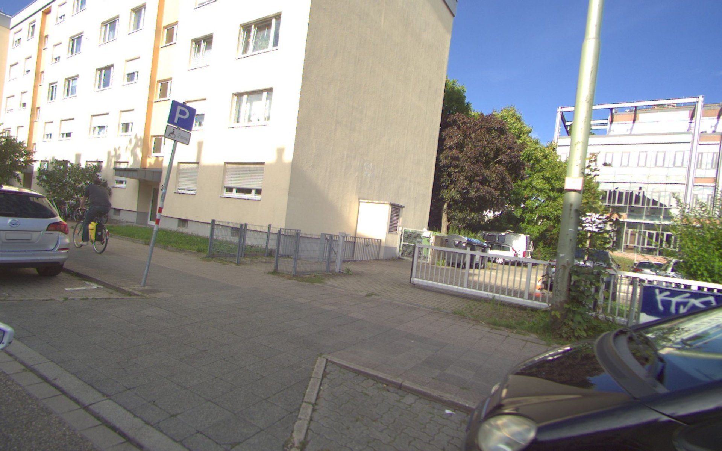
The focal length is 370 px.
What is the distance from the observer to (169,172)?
1766 centimetres

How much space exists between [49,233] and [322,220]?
9637mm

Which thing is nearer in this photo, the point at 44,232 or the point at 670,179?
the point at 44,232

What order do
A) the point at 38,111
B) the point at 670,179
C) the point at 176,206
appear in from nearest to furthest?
the point at 176,206, the point at 38,111, the point at 670,179

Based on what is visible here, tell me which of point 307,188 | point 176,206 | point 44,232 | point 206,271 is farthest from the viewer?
point 176,206

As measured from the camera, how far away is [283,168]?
44.1 feet

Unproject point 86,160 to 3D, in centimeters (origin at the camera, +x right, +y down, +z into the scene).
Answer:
(-1706, -446, 2293)

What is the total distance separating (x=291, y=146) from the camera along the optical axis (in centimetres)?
1329

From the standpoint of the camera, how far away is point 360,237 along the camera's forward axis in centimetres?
1683

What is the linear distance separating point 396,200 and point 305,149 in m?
7.35

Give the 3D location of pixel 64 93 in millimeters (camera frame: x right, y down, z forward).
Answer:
(-20605, -9480, 25657)

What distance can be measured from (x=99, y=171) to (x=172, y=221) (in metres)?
6.91

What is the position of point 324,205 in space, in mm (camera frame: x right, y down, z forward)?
(-1541, -1177, 14895)

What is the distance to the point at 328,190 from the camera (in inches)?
591

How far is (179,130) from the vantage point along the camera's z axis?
655 centimetres

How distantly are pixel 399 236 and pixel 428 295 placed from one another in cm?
812

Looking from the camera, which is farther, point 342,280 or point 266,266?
point 266,266

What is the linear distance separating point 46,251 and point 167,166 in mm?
13112

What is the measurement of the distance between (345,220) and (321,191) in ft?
6.76

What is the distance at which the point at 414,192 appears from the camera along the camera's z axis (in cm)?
2135

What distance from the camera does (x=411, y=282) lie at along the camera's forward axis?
10571 mm

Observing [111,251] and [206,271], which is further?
[111,251]

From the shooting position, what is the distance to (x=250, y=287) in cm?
756
